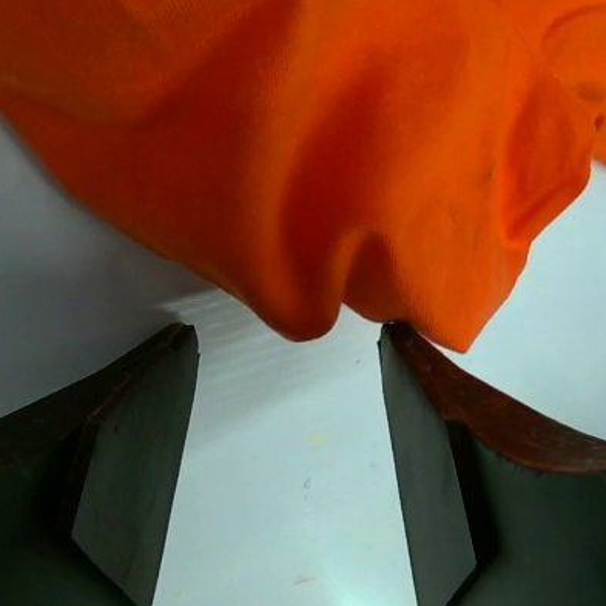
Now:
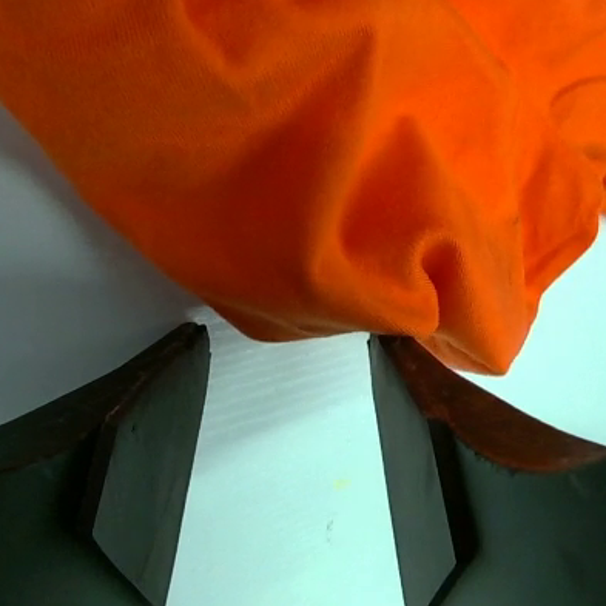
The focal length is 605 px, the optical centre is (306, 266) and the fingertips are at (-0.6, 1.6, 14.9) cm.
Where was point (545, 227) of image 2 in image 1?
[533, 173]
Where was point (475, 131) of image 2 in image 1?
[446, 71]
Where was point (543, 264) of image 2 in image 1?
[532, 213]
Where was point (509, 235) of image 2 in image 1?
[480, 192]
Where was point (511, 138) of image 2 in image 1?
[498, 75]
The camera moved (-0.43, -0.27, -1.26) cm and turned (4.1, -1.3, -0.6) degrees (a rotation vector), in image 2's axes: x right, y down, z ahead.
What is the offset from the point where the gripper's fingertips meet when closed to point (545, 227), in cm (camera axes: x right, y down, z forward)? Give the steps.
Match in image 1: (533, 173)
Lens distortion: small
Corrected for the turn = (533, 173) rotated by (-4.1, 1.3, 0.6) degrees = (548, 219)
Disparity in y = 219 - 227 = -8 px, too small to triangulate
Depth by eye ~ 19.7 cm
Right of the camera = (x - centre x) * depth / focal length = (545 - 306) * 19.7 / 605 = 7.8 cm
Down from the camera = (y - centre y) * depth / focal length = (227 - 266) * 19.7 / 605 = -1.3 cm
Offset = (right, down, depth) - fingertips = (7.8, -1.3, 19.7) - (-0.6, 1.6, 14.9) = (8.4, -2.9, 4.8) cm
Between the fingers? no
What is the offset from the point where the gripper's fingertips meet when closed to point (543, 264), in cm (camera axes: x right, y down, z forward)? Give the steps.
Match in image 1: (532, 213)
Lens distortion: small
Corrected for the turn = (532, 213) rotated by (-4.1, 1.3, 0.6) degrees = (547, 259)
Disparity in y = 259 - 264 = -5 px, too small to triangulate
Depth by eye ~ 20.2 cm
Right of the camera = (x - centre x) * depth / focal length = (543 - 306) * 20.2 / 605 = 7.9 cm
Down from the camera = (y - centre y) * depth / focal length = (264 - 266) * 20.2 / 605 = -0.1 cm
Offset = (right, down, depth) - fingertips = (7.9, -0.1, 20.2) - (-0.6, 1.6, 14.9) = (8.5, -1.7, 5.3) cm
Between the fingers? no
